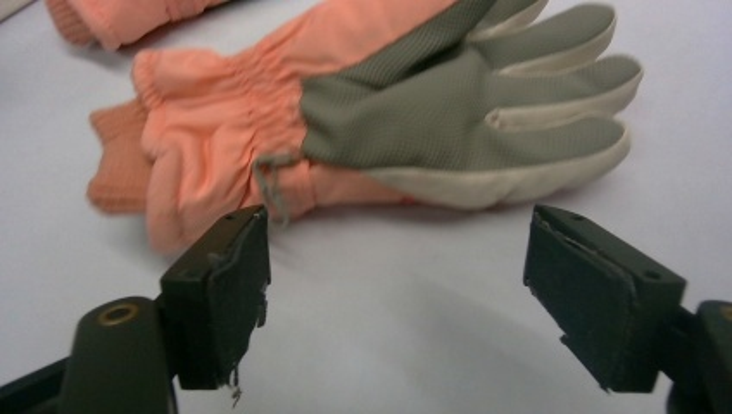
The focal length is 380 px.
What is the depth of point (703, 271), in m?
0.14
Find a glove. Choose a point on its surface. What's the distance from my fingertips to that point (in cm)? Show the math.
Where the fingertips would meet: at (394, 235), depth ≈ 11.2 cm
Glove: at (399, 100), depth ≈ 13.8 cm
Forward = object depth − fingertip depth = 13.8 − 11.2 = 2.6 cm
Right of the fingertips ≈ 0.4 cm
Down from the fingertips ≈ -4.8 cm
Total distance = √(forward² + right² + down²) = √(2.6² + 0.4² + (-4.8)²) = 5.5 cm
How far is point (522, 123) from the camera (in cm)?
14.3
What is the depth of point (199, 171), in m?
0.14
